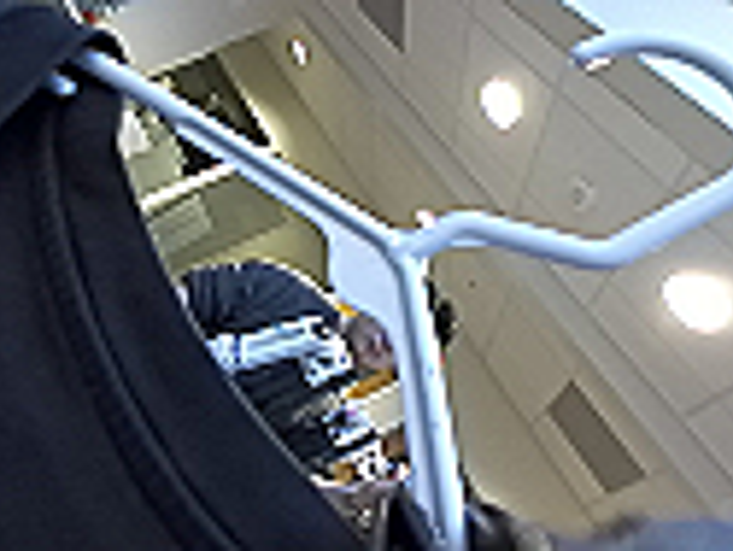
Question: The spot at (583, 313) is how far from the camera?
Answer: approx. 2.684 meters

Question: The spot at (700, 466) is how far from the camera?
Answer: approx. 2.267 meters

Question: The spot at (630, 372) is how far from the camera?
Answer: approx. 2.511 meters

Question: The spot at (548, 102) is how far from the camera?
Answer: approx. 2.407 meters

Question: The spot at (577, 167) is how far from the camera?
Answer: approx. 2.369 meters

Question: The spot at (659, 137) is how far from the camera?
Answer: approx. 1.951 meters

